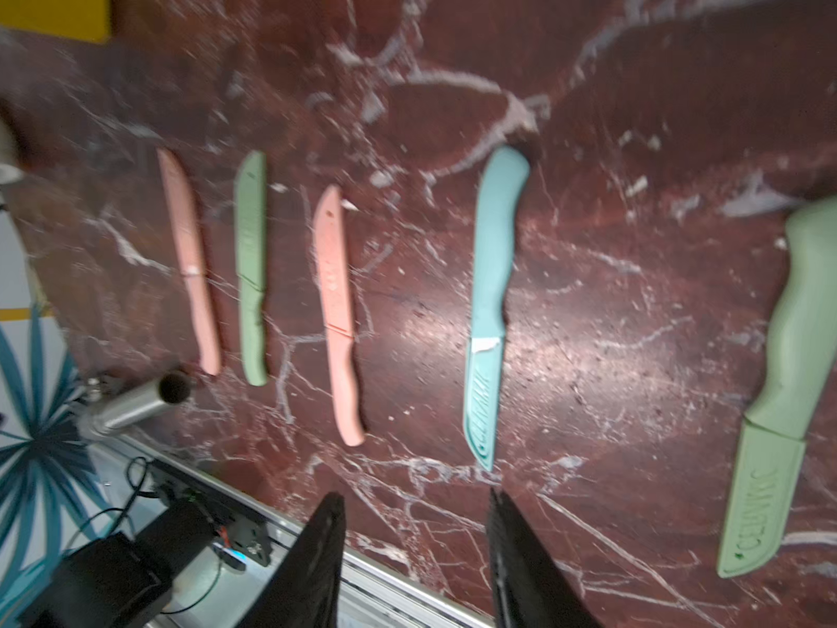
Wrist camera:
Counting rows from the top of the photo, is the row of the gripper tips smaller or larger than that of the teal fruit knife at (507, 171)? larger
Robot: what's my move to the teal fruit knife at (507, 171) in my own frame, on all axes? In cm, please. right by 3.9 / up by 6.9 / forward by 9.8
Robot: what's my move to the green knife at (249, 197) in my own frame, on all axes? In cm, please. left by 10.7 / up by 4.6 / forward by 16.8
